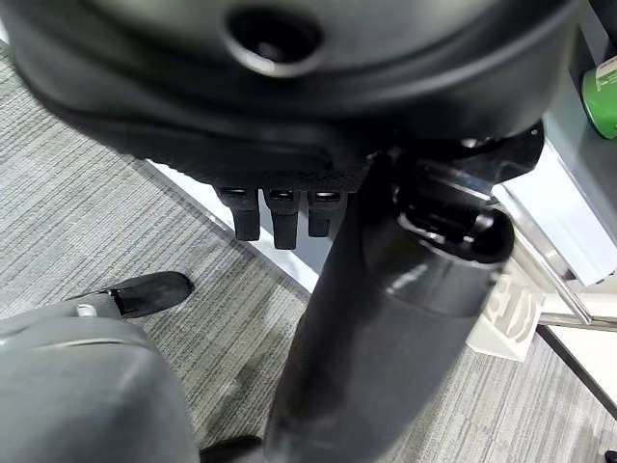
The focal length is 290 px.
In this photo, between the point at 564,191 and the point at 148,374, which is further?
the point at 564,191

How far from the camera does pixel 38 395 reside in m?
0.12

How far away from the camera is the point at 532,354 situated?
832mm

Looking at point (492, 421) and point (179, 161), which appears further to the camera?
point (492, 421)

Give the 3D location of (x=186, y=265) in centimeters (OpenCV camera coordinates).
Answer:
(-25.5, 4.3, 54.9)

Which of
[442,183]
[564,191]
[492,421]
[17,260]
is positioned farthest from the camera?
[492,421]

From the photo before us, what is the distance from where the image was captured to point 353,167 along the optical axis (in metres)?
0.07

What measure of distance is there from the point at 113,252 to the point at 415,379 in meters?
0.59

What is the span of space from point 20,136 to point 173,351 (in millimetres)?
441

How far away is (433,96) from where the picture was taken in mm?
48

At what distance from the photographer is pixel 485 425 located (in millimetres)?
744

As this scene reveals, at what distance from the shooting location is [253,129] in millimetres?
54

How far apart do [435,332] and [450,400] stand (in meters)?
0.80

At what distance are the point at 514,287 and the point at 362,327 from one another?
29.87 inches

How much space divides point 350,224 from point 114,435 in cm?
12.9

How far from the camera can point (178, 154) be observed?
6.3cm

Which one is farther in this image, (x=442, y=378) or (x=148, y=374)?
(x=148, y=374)

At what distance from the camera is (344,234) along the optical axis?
0.08 metres

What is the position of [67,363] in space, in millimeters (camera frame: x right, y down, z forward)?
(-128, 61, 147)

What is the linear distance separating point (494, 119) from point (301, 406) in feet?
0.31

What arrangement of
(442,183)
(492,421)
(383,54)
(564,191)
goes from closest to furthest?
(383,54), (442,183), (564,191), (492,421)

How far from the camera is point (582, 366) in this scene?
83.6 centimetres

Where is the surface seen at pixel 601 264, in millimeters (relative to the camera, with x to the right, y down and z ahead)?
(210, 17, 219)
